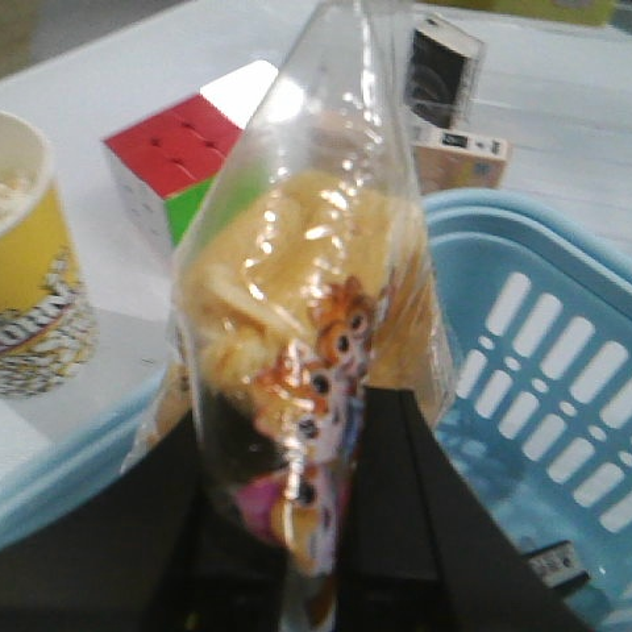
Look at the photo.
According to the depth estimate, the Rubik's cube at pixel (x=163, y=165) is 0.466 metres from the camera.
